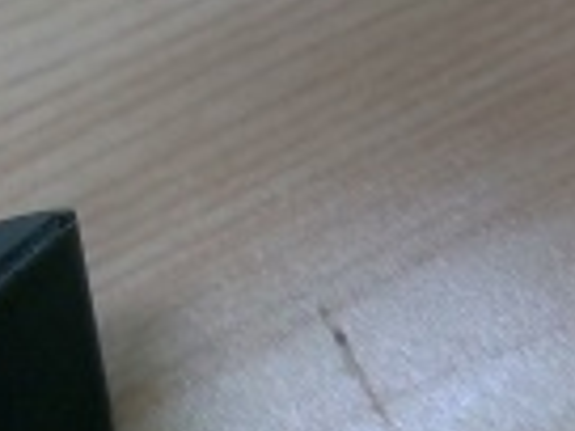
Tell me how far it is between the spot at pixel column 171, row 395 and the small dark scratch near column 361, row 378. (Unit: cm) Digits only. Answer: 2.0
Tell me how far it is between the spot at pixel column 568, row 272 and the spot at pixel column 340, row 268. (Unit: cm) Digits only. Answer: 2.5
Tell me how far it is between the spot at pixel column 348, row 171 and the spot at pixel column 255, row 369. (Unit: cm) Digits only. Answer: 2.5
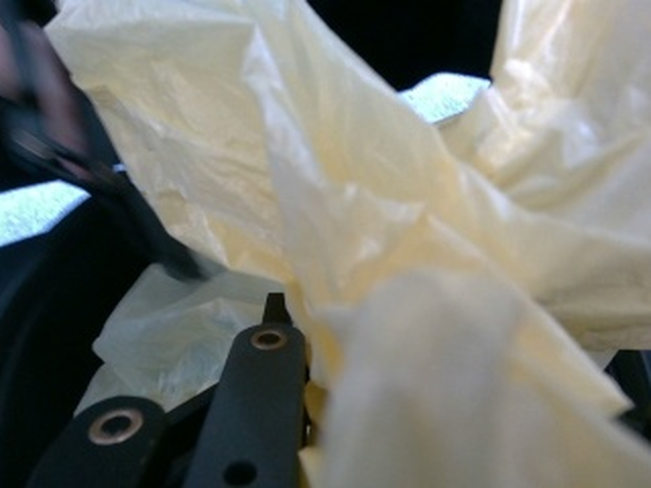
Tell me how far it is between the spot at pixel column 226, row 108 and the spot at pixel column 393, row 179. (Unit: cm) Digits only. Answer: 5.6
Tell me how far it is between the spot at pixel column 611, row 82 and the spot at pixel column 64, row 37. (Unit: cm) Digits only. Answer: 15.7
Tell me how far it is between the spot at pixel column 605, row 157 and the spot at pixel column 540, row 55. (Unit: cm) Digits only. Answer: 4.4
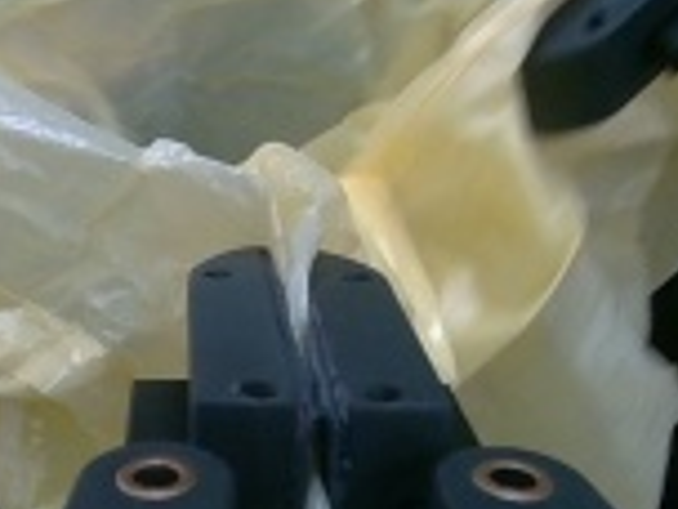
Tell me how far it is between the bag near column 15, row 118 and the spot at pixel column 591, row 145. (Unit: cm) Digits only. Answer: 8.9
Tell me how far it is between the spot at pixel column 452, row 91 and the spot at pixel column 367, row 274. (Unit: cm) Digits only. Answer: 4.5
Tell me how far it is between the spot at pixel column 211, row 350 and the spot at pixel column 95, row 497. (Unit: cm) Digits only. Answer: 2.5
